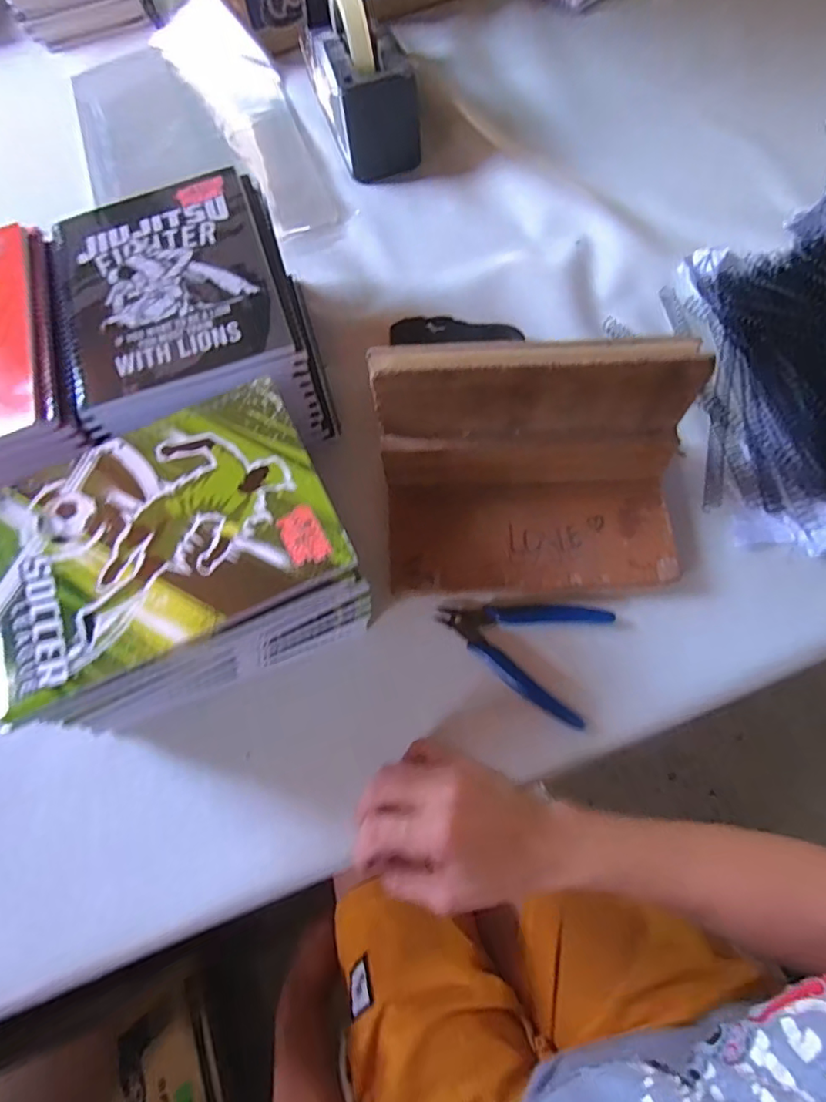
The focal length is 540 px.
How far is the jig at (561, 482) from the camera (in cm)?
36.9
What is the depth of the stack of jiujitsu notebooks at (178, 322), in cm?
44.7
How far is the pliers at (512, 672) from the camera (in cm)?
39.3
